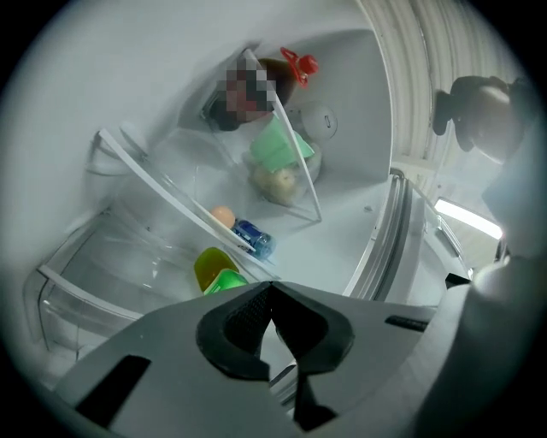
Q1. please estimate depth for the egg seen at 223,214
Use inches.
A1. Around 7.7 in.

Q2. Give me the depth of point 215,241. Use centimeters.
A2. 44.2 cm or so.

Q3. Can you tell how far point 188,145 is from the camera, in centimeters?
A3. Around 30.3 cm.

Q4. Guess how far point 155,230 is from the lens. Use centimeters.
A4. Maybe 30.6 cm.

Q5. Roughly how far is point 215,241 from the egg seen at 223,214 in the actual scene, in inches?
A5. Around 11.5 in, point to point.

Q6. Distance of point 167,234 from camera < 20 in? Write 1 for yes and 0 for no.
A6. 1

